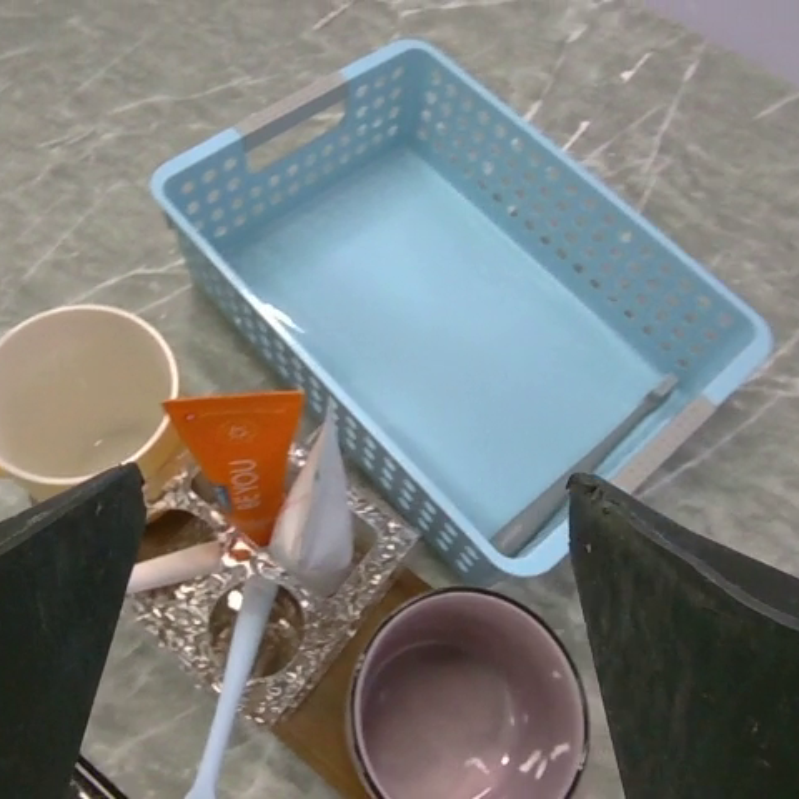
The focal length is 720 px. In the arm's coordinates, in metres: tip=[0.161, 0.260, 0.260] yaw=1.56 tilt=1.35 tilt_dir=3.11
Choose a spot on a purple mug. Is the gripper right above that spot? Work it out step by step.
Purple mug: pixel (465, 714)
Going straight down, the gripper lands at: (345, 619)
Gap right in the image ~ 0.057 m
Gap up in the image ~ -0.029 m
Image right, in the arm's axes = (cos(yaw), sin(yaw)) = (cos(1.56), sin(1.56)) = (0.011, 1.000)
Image up, in the arm's axes = (-sin(yaw), cos(yaw)) = (-1.000, 0.011)
Move = gap right * image right + gap up * image up = 0.057 * (0.011, 1.000) + (-0.029) * (-1.000, 0.011) = (0.030, 0.057) m
Target = tip + move = (0.161, 0.260) + (0.030, 0.057) = (0.191, 0.317) m
Distance to move = sqrt(0.030**2 + 0.057**2) = 0.064 m
Lined up (within 0.02 m)? 0.064 >= 0.02, so no
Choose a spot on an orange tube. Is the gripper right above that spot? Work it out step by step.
Orange tube: pixel (233, 428)
Going straight down, the gripper lands at: (345, 619)
Gap right in the image ~ -0.040 m
Gap up in the image ~ 0.054 m
Image right, in the arm's axes = (cos(yaw), sin(yaw)) = (cos(1.56), sin(1.56)) = (0.011, 1.000)
Image up, in the arm's axes = (-sin(yaw), cos(yaw)) = (-1.000, 0.011)
Move = gap right * image right + gap up * image up = -0.040 * (0.011, 1.000) + 0.054 * (-1.000, 0.011) = (-0.054, -0.039) m
Target = tip + move = (0.161, 0.260) + (-0.054, -0.039) = (0.107, 0.221) m
Distance to move = sqrt((-0.054)**2 + (-0.039)**2) = 0.067 m
Lined up (within 0.02 m)? 0.067 >= 0.02, so no
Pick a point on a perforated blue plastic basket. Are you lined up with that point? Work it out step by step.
Perforated blue plastic basket: pixel (440, 278)
Going straight down, the gripper lands at: (345, 619)
Gap right in the image ~ 0.059 m
Gap up in the image ~ 0.240 m
Image right, in the arm's axes = (cos(yaw), sin(yaw)) = (cos(1.56), sin(1.56)) = (0.011, 1.000)
Image up, in the arm's axes = (-sin(yaw), cos(yaw)) = (-1.000, 0.011)
Move = gap right * image right + gap up * image up = 0.059 * (0.011, 1.000) + 0.240 * (-1.000, 0.011) = (-0.239, 0.062) m
Target = tip + move = (0.161, 0.260) + (-0.239, 0.062) = (-0.078, 0.322) m
Distance to move = sqrt((-0.239)**2 + 0.062**2) = 0.247 m
Lined up (within 0.02 m)? 0.247 >= 0.02, so no
